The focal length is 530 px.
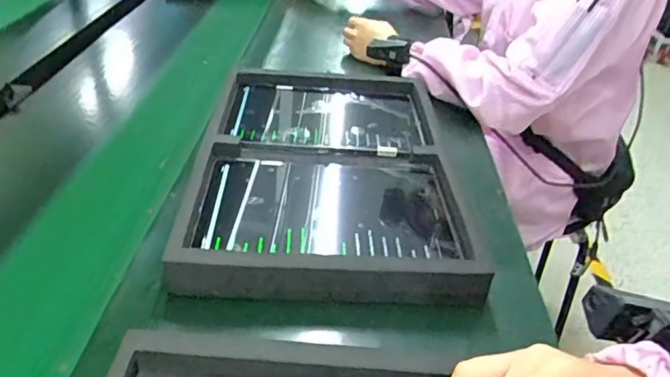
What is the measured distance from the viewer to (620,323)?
13.47 inches

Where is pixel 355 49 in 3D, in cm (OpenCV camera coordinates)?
(3.4, -23.8, 92.2)

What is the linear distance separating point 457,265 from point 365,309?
0.295ft

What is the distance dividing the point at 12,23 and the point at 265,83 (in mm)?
820

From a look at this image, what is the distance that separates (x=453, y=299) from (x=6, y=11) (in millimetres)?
1227

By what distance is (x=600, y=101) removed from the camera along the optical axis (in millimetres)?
828

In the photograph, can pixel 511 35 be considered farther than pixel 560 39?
Yes

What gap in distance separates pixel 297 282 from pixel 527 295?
0.201 m

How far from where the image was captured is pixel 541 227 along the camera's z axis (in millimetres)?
964

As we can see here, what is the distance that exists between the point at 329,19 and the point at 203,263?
79.7 centimetres

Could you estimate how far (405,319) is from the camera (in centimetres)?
46.7

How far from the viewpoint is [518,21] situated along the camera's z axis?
0.829 meters

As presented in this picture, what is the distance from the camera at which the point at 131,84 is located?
1420 millimetres

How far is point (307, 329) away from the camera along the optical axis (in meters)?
0.464

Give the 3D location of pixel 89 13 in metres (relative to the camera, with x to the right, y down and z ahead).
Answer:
(-0.588, -0.418, 1.277)

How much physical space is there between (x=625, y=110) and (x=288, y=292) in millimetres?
690

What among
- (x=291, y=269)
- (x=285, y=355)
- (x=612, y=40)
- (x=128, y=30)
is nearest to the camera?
(x=285, y=355)

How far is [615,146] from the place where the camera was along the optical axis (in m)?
0.904

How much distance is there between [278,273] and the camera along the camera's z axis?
0.456 meters

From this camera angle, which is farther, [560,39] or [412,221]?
[560,39]

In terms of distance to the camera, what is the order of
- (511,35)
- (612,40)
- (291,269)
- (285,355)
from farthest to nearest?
(511,35)
(612,40)
(291,269)
(285,355)

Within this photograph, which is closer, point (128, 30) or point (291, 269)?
point (291, 269)

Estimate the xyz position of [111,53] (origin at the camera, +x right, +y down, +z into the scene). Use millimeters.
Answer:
(-571, -342, 1359)
